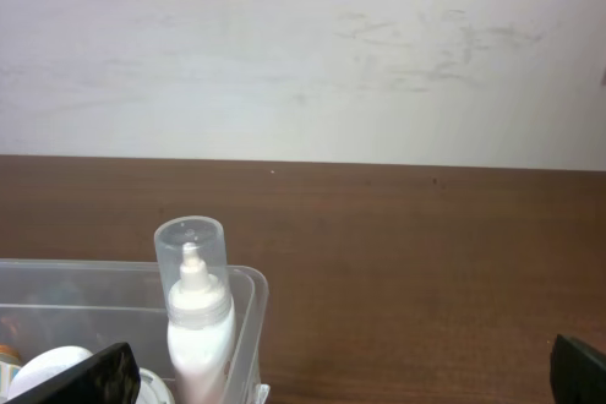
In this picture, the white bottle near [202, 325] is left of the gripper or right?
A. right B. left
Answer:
B
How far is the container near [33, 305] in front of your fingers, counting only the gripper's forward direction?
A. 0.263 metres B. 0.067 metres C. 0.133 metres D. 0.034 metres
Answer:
C
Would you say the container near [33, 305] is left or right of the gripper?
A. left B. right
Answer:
A
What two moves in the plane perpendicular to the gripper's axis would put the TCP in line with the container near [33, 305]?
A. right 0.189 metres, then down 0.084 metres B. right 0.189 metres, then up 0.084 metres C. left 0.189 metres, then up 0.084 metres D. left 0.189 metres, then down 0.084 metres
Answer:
D
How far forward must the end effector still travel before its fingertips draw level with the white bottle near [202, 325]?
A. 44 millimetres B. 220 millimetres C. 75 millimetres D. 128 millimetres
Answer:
C
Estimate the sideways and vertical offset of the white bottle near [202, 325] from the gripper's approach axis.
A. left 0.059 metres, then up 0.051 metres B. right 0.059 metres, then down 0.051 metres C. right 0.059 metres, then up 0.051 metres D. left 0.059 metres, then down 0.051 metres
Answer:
D
